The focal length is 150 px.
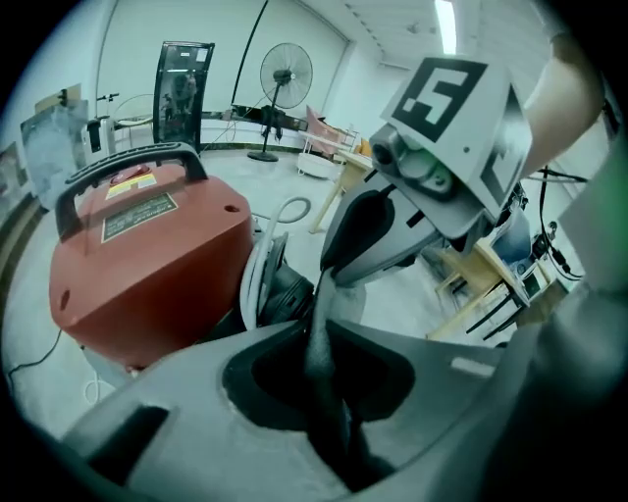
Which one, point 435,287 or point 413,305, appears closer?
point 413,305

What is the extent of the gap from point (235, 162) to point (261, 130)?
0.96 m

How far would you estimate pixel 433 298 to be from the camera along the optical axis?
778 mm

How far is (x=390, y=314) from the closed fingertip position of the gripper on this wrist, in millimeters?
670

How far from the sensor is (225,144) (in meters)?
1.63

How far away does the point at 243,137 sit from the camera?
5.753 ft

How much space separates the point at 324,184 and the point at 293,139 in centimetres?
154.8

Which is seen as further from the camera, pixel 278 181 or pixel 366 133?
pixel 366 133

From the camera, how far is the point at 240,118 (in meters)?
1.59

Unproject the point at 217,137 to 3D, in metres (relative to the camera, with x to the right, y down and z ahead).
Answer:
(-1.275, -1.437, 1.484)

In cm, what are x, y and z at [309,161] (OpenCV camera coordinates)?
(-5.0, -94.4, 150.7)

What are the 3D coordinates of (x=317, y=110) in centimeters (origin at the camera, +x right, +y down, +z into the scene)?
(6.8, -275.5, 236.4)

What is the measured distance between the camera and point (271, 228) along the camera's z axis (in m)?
0.13

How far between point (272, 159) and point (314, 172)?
624mm

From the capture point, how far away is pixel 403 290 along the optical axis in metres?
0.75

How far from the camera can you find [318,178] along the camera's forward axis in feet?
5.60

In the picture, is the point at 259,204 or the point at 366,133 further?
the point at 366,133

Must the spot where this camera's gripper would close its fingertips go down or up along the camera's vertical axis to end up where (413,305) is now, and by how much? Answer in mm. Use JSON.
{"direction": "down", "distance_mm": 272}

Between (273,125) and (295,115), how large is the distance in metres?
0.69

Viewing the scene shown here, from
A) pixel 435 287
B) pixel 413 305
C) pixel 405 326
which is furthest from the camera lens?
pixel 435 287

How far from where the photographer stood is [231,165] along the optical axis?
1.30 m

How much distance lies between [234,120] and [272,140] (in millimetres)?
718

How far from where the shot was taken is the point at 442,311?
2.361 feet

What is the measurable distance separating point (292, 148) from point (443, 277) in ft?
9.73

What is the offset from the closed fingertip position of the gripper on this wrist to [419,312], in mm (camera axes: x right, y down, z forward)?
(567, 308, 560)

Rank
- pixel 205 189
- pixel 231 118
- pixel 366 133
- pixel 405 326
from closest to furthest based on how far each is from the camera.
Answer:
pixel 205 189 < pixel 405 326 < pixel 231 118 < pixel 366 133

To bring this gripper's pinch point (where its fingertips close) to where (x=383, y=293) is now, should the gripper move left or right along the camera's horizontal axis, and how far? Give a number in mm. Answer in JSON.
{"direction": "right", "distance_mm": 343}
